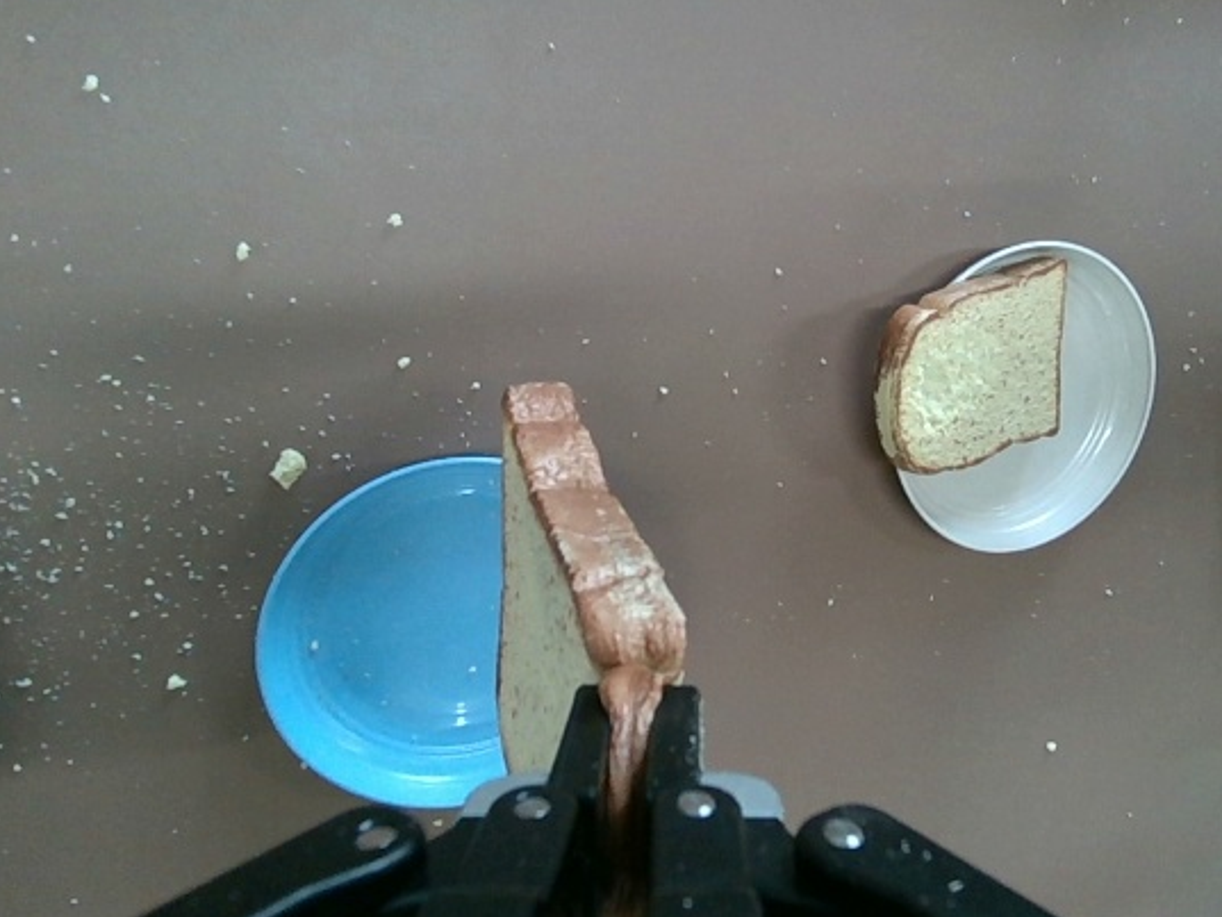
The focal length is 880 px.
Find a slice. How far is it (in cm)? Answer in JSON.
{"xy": [968, 381], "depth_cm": 50.2}
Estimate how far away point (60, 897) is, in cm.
43.6
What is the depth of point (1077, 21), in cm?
51.8
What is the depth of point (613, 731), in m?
0.143
